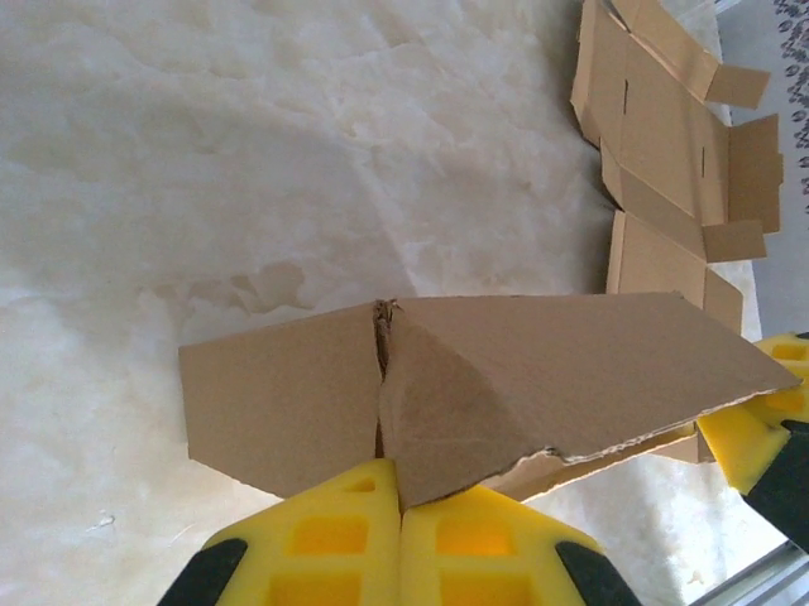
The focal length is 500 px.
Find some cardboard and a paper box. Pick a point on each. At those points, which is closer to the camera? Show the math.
Cardboard: at (526, 394), depth ≈ 8.4 cm
Paper box: at (692, 182), depth ≈ 52.4 cm
Compare the depths: 8.4 < 52.4
Answer: cardboard
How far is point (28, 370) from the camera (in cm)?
20.1
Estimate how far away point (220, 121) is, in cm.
25.7
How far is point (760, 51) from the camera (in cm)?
64.8
